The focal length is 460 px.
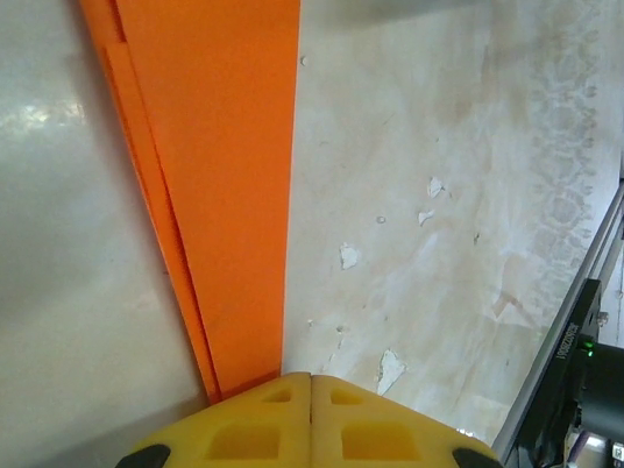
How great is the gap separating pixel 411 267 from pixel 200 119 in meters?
0.086

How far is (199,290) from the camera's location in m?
0.074

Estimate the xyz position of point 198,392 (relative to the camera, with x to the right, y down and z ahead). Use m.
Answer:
(-0.020, 0.028, 0.079)

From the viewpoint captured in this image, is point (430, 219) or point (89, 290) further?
point (430, 219)

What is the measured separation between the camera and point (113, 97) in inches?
2.41

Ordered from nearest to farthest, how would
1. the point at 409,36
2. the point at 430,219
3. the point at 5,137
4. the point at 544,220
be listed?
the point at 5,137 → the point at 409,36 → the point at 430,219 → the point at 544,220

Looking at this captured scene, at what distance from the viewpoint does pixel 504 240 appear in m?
0.201

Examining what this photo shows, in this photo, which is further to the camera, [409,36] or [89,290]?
[409,36]

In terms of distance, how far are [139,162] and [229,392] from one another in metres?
0.044

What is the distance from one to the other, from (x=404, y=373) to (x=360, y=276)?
0.143 feet

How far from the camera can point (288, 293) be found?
0.095 m

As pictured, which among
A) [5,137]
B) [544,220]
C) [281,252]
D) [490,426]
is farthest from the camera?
[544,220]

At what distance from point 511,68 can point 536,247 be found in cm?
10.3

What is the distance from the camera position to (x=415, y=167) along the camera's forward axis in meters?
0.131

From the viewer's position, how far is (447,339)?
16.3 centimetres

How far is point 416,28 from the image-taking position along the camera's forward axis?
0.405 feet

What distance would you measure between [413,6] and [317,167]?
0.190 ft

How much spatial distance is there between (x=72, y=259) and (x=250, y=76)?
0.040 metres

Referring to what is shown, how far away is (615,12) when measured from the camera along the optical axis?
35.4 centimetres

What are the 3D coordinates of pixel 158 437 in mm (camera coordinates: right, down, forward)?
(-23, 30, 67)

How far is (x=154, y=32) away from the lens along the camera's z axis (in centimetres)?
6.2

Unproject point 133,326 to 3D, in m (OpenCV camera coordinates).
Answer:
(-0.027, 0.014, 0.069)

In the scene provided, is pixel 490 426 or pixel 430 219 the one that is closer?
pixel 430 219
